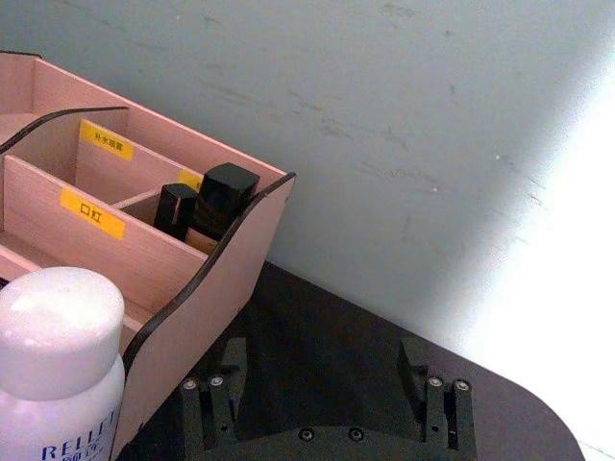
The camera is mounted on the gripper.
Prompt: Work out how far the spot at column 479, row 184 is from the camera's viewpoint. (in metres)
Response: Depth: 0.370 m.

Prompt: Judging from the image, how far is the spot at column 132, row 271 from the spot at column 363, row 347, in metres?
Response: Around 0.231 m, point to point.

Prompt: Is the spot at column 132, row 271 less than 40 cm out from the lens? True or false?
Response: True.

